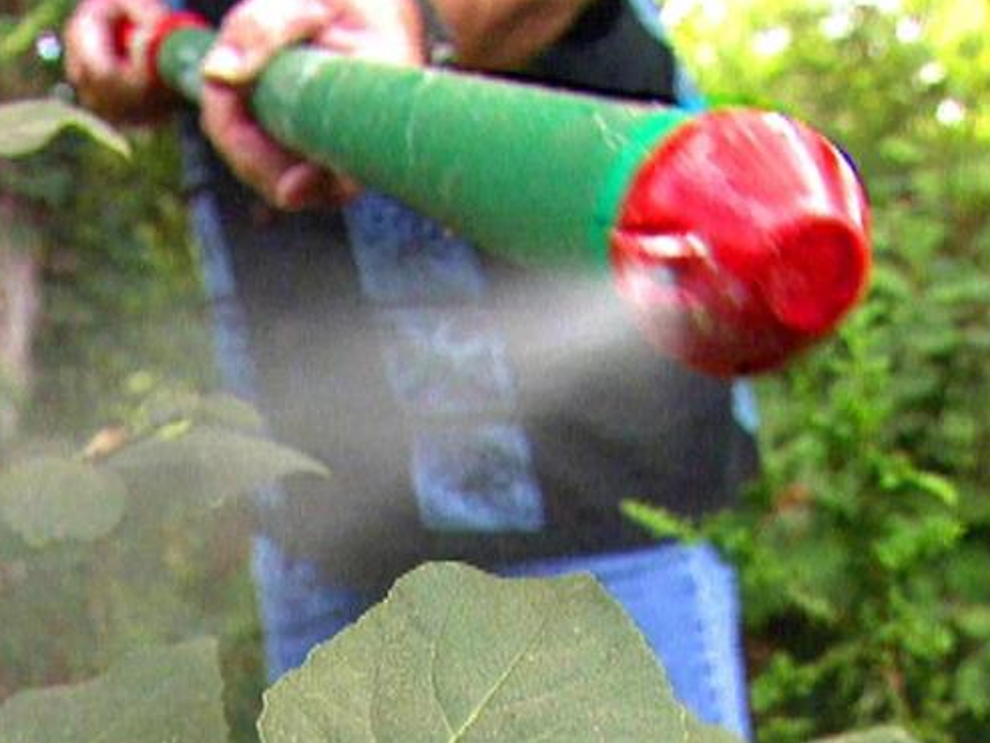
<question>The blue jeans at (x=635, y=579) and the red nozzle cone at (x=741, y=241): distance? Answer in a sentence.</question>
<answer>The straight-line distance between the blue jeans at (x=635, y=579) and the red nozzle cone at (x=741, y=241) is 93.2 cm.</answer>
<question>Along the viewing direction, how far away is the red nozzle cone? Answer in a sentence.</question>
<answer>The range from the camera to the red nozzle cone is 93.2 cm.</answer>
<question>how wide would u say the red nozzle cone is
Answer in a sentence.</question>
<answer>The red nozzle cone is roughly 9.2 cm across.</answer>
<question>distance camera the blue jeans
Answer in a sentence.</question>
<answer>The blue jeans lie at roughly 184.9 cm from the camera.</answer>
<question>How far into the scene is the green sprayer tube at (x=585, y=189), counting from the camera? Answer in a sentence.</question>
<answer>The distance between the camera and the green sprayer tube at (x=585, y=189) comes out to 99.4 cm.</answer>
<question>How much is the width of the green sprayer tube at (x=585, y=189)? Answer in a sentence.</question>
<answer>The real width of the green sprayer tube at (x=585, y=189) is roughly 6.6 cm.</answer>
